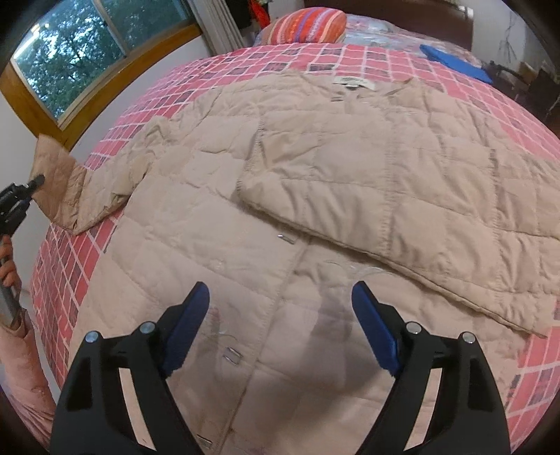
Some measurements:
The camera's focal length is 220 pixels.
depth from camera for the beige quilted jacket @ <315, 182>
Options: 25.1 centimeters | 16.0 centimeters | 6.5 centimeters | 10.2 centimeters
16.0 centimeters
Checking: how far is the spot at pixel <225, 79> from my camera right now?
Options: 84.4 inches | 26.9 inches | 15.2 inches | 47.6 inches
15.2 inches
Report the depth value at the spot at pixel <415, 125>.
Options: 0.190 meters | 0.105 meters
0.190 meters
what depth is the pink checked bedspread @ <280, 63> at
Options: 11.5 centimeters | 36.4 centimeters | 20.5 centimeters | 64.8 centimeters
36.4 centimeters
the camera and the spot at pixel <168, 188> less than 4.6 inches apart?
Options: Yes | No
No
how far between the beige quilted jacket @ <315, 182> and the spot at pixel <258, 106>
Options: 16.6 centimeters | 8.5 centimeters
16.6 centimeters
